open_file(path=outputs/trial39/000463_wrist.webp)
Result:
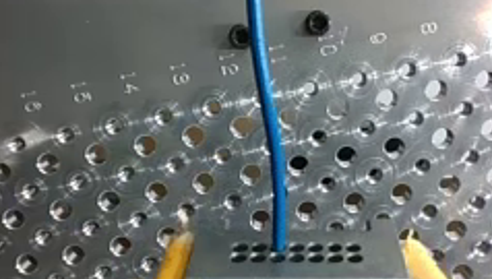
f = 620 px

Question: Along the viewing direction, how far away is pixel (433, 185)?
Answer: The camera is 254 millimeters from pixel (433, 185).

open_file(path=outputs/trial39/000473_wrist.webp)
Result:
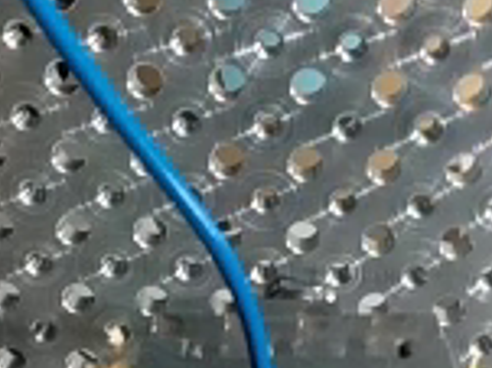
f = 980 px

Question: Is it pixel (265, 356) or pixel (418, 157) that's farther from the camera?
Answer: That's pixel (418, 157).

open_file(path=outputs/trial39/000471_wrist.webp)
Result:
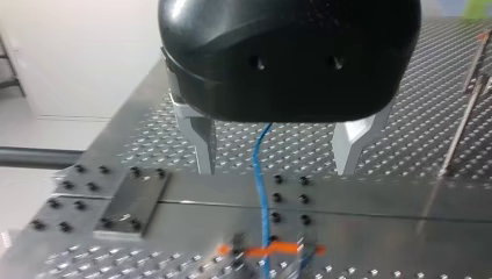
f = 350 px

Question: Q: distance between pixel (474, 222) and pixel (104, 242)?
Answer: About 369 millimeters, straight-line.

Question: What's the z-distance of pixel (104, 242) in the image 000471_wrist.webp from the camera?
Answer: It's about 344 millimeters away.

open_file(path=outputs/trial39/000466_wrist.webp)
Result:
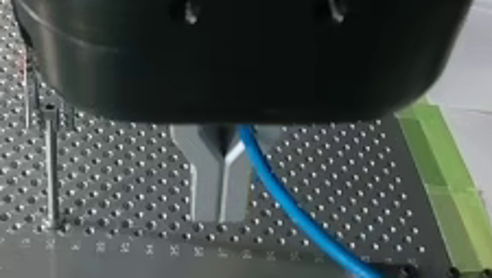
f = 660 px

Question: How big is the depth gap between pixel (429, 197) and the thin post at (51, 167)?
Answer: by 148 millimeters

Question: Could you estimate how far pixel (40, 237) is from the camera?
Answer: About 514 millimeters.

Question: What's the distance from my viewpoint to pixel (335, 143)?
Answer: Somewhere near 662 millimeters.

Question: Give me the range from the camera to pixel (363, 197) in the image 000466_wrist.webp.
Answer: I'd estimate 614 millimeters.

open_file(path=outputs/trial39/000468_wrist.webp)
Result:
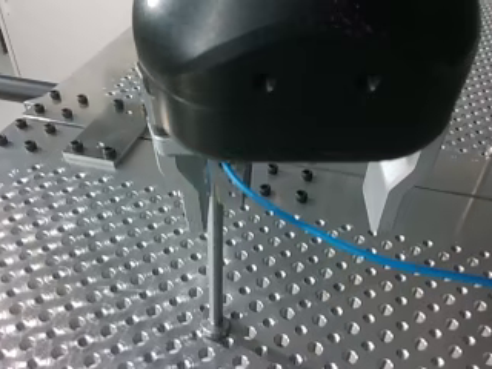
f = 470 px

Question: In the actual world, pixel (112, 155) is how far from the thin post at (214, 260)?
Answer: Estimated: 201 millimeters.

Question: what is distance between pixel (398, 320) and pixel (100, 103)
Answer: Around 356 millimeters.

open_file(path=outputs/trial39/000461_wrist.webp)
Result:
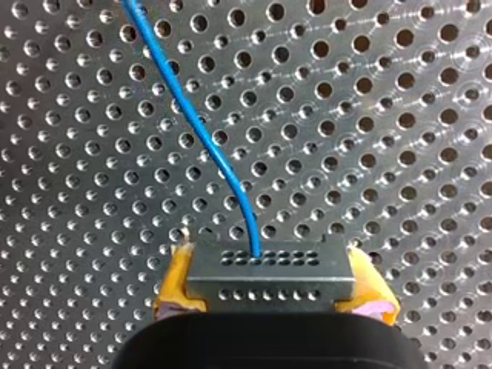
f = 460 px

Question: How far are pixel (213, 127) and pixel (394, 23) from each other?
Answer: My estimate is 107 millimeters.

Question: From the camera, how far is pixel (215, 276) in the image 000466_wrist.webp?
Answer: Its depth is about 520 millimeters.

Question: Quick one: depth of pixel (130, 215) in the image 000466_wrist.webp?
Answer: Maybe 548 millimeters.

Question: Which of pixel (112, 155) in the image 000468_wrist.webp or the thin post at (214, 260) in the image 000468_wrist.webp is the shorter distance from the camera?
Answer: The thin post at (214, 260) in the image 000468_wrist.webp is the nearer one.

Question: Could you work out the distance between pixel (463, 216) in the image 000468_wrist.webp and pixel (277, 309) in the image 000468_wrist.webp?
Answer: 180 millimeters or so.

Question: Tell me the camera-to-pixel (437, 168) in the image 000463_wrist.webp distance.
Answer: Looks like 253 millimeters.

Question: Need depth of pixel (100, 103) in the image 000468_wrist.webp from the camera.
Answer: Roughly 486 millimeters from the viewpoint.

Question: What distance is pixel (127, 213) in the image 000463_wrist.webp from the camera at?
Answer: It's about 262 millimeters away.

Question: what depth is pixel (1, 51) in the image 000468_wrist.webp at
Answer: Close to 2191 millimeters.

